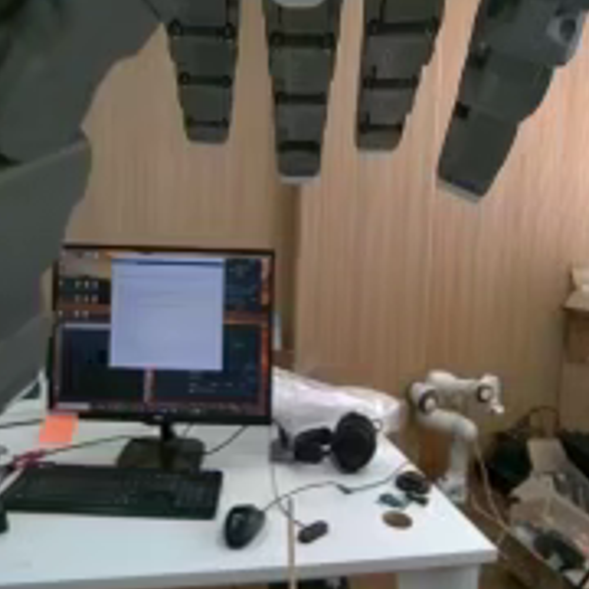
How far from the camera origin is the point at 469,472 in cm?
299.2

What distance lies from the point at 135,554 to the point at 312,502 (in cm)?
36.4

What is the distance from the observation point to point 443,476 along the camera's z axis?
8.945 ft

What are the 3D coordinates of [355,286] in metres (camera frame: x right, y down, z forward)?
(0.357, -0.035, 2.700)

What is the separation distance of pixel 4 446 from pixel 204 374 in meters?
0.516

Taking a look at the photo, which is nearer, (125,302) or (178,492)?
(178,492)

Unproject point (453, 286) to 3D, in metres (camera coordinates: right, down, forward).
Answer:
(0.996, -0.037, 2.873)

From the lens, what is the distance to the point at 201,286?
3.525 ft

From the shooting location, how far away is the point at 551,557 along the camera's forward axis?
188.4 cm

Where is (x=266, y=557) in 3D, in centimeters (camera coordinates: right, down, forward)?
(-4.8, 34.2, 75.9)

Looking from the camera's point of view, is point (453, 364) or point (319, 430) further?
point (453, 364)

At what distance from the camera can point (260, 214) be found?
9.124 ft

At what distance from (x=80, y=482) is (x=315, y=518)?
0.494m

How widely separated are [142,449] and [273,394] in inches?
13.35

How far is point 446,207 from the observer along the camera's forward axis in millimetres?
2841

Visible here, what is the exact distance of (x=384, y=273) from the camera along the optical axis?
2743 millimetres

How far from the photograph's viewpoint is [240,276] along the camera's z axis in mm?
1082

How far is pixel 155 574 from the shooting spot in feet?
2.292

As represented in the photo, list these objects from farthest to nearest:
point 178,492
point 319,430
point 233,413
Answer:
point 319,430 → point 233,413 → point 178,492

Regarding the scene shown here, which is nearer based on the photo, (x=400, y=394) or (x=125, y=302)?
(x=125, y=302)

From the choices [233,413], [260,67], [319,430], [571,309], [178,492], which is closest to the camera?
[178,492]

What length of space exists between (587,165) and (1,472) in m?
3.506

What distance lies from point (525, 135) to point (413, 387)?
1472mm
